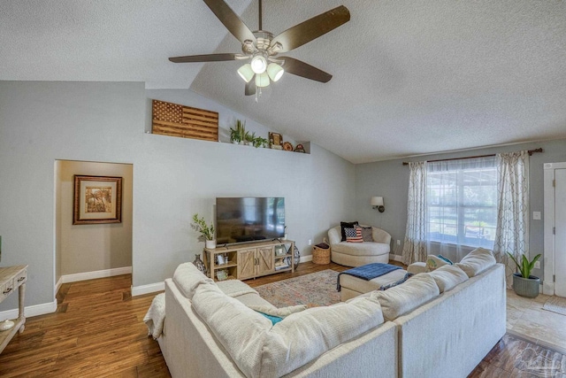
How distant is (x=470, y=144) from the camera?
4.16m

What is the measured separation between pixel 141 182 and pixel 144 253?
1066 mm

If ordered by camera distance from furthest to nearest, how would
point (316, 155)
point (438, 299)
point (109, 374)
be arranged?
1. point (316, 155)
2. point (109, 374)
3. point (438, 299)

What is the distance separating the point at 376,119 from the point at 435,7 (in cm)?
196

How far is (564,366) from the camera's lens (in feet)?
6.83

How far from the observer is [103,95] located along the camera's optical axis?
3320 millimetres

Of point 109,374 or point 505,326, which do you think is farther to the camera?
point 505,326

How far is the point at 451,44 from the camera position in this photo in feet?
7.44

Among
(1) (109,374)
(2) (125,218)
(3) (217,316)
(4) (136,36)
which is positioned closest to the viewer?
(3) (217,316)

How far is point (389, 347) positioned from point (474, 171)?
14.3 ft

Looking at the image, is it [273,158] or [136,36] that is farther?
[273,158]

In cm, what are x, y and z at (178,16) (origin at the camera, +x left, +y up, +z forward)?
(97, 159, 222)

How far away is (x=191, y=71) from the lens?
3.43m

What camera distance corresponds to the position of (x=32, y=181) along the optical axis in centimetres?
294

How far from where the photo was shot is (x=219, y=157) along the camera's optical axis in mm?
4293

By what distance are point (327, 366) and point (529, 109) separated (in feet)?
12.4

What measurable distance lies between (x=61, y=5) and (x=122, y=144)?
187 cm

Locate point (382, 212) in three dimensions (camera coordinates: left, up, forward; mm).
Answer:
(-2364, -546, 5730)

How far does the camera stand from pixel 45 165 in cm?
300

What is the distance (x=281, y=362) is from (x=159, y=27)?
2.87 m

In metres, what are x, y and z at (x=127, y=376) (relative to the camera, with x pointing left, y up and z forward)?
(1.28, -1.54, 1.99)

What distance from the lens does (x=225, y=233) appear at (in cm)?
411

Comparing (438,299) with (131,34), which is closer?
(438,299)
